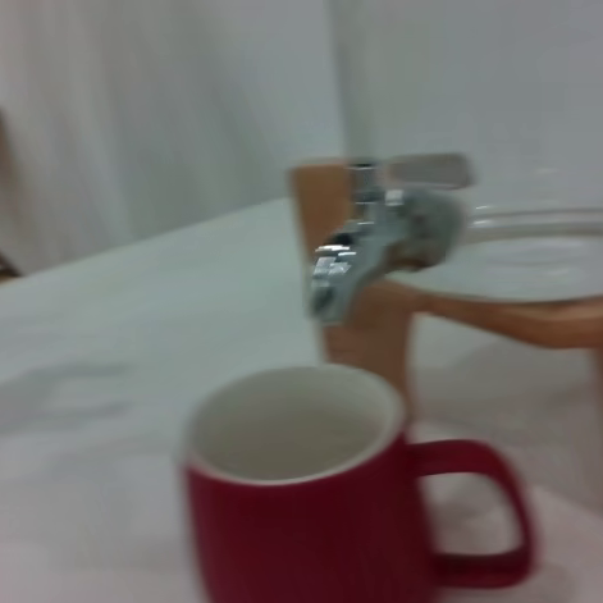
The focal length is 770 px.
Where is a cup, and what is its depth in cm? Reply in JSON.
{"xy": [330, 519], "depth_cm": 24.5}
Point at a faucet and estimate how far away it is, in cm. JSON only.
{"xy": [377, 238], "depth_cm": 28.4}
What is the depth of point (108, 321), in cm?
60.6
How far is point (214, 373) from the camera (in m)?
0.502
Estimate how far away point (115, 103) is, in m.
1.236
